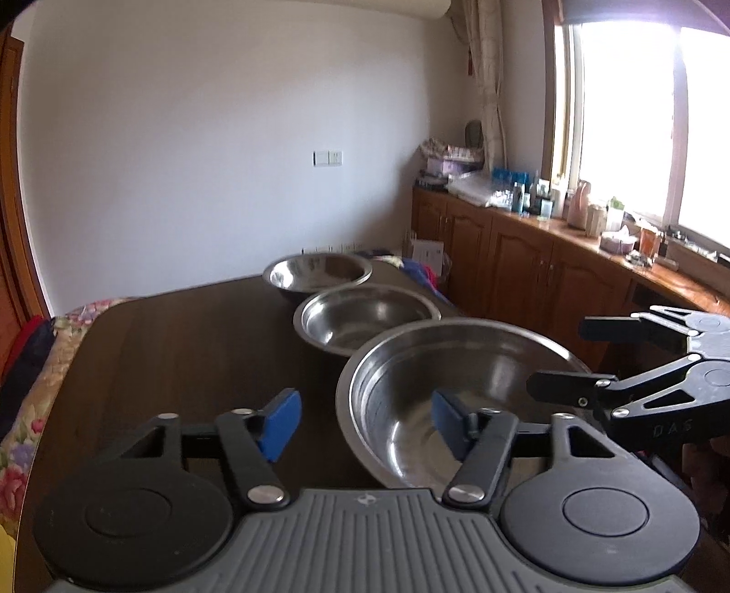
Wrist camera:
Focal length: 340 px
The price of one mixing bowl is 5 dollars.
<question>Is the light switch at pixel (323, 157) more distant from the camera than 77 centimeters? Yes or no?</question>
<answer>Yes</answer>
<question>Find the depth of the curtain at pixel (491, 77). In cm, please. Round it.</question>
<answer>142</answer>
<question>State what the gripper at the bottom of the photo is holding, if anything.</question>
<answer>Nothing clearly held</answer>
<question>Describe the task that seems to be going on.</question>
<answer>Metal bowls seem to be getting moved or stacked by grippers.</answer>
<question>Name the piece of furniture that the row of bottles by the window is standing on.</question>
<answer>The wooden cabinet</answer>
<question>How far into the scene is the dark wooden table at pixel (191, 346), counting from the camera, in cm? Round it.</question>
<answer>30</answer>
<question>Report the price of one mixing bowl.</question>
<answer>One mixing bowl costs 5 dollars.</answer>
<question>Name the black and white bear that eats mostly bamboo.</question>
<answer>The giant panda</answer>
